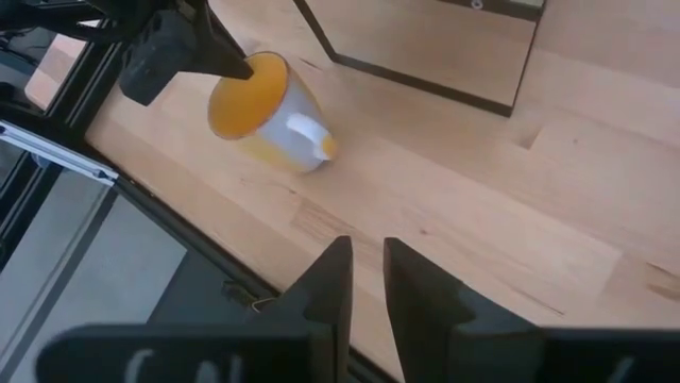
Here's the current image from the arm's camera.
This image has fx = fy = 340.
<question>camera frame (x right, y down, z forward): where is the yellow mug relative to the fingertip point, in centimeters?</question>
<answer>(-7.4, -8.8, 17.7)</answer>
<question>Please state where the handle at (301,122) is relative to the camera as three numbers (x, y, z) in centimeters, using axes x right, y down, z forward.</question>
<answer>(-3.2, -5.8, 29.4)</answer>
